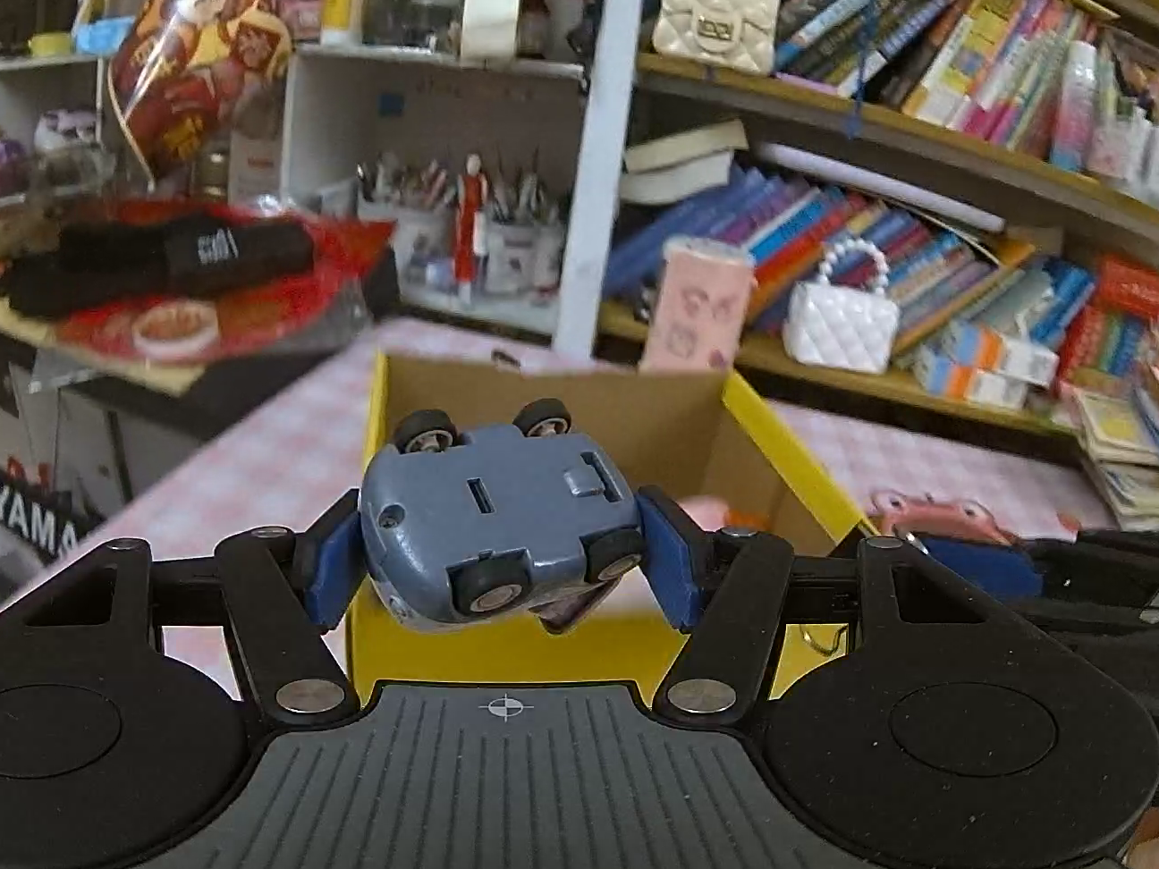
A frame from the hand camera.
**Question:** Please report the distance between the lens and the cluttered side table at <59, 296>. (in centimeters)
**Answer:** roughly 59.6 cm

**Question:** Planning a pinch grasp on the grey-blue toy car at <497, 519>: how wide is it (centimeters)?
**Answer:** roughly 5.3 cm

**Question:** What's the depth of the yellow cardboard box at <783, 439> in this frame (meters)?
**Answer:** roughly 0.359 m

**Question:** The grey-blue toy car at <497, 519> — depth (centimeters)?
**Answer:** roughly 11.9 cm

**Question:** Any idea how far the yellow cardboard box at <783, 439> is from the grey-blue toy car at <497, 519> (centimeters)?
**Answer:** roughly 28.9 cm

